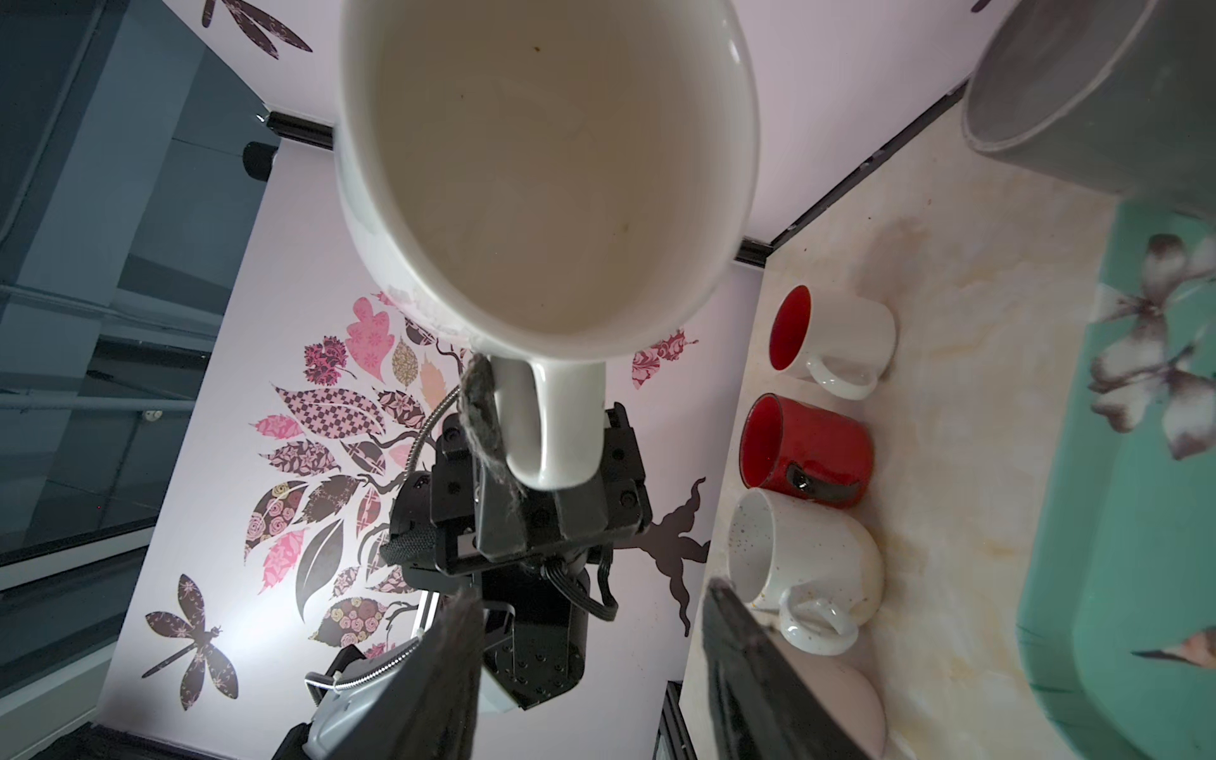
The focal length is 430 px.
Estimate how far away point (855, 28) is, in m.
0.390
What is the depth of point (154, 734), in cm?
71.0
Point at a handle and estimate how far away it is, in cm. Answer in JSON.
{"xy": [804, 629], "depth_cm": 29.2}
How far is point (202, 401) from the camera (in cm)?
75.7
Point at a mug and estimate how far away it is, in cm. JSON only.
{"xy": [833, 330], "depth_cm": 37.3}
